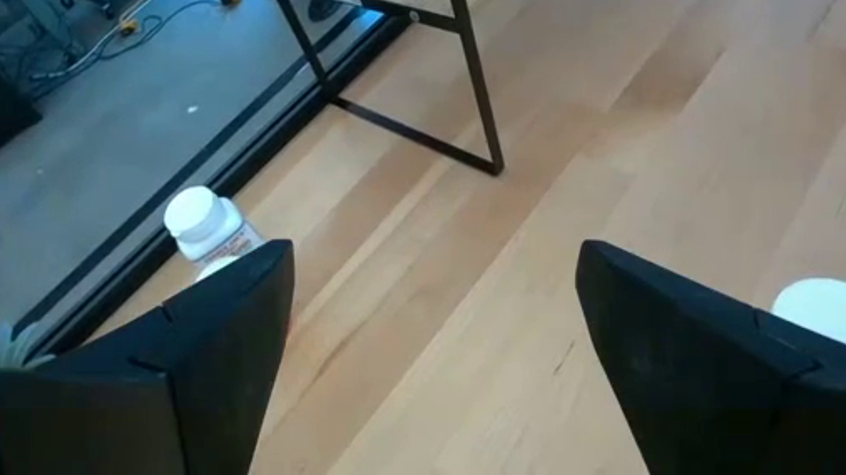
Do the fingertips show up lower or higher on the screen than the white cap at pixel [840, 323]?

higher

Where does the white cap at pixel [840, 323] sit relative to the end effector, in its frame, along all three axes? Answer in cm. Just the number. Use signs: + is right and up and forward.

(18.8, -8.4, 10.2)

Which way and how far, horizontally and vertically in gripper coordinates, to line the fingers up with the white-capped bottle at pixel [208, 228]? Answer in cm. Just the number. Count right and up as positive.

(-13.6, -10.8)

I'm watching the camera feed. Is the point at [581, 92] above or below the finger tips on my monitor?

above

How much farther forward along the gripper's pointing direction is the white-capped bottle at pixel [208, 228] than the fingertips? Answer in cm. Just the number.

25.1

